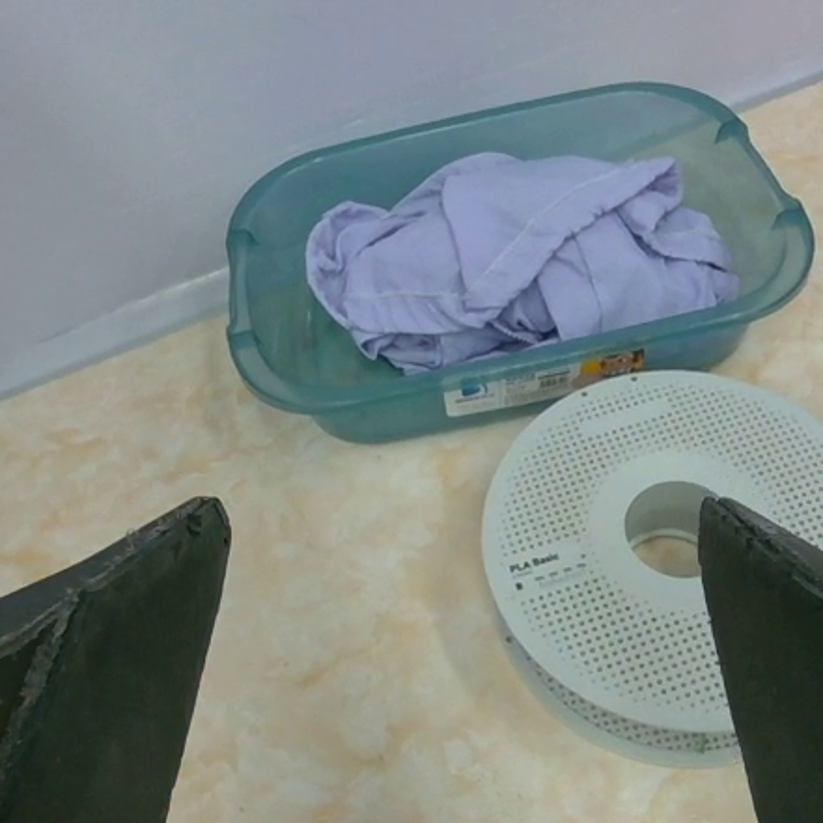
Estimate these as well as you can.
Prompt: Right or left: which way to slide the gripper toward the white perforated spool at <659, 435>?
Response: Right

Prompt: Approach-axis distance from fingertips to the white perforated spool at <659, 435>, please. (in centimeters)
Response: 19.0 cm

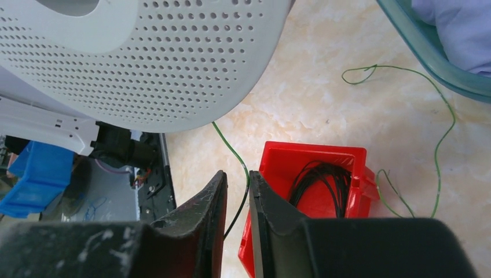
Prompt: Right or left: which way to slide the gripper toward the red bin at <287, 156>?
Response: Right

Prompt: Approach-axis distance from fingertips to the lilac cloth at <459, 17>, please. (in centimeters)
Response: 17.4 cm

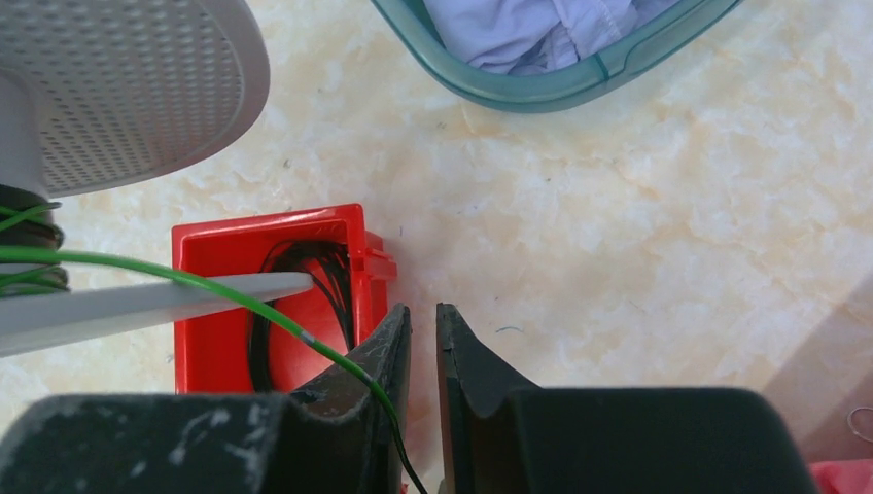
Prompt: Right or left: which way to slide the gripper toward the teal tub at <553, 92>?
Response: Right

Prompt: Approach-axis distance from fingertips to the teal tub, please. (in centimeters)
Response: 13.6 cm

